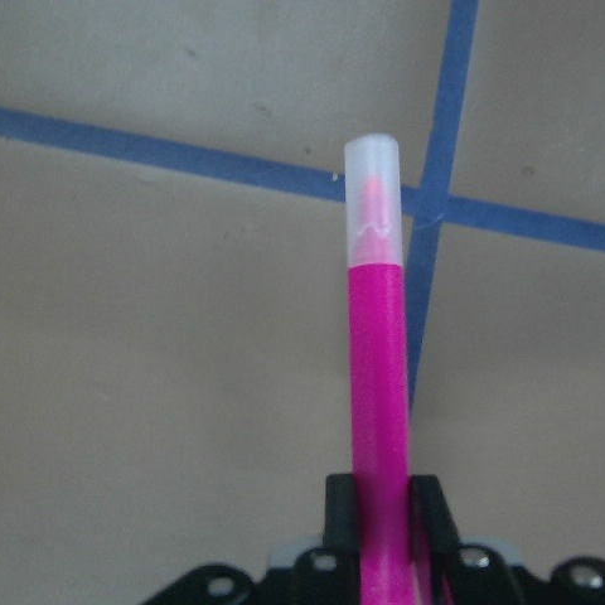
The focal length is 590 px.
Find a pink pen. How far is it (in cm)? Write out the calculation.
Location: (380, 419)
Opposite edges: (351, 371), (405, 369)
Apparent size = √((405 - 351)² + (371 - 369)²) = 54 px
Actual size ≈ 1.4 cm
Distance = focal length · actual size / apparent size = 590 · 1.4 / 54 = 15.3 cm
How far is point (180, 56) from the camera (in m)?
0.206
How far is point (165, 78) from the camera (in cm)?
20.5
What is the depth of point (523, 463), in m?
0.200
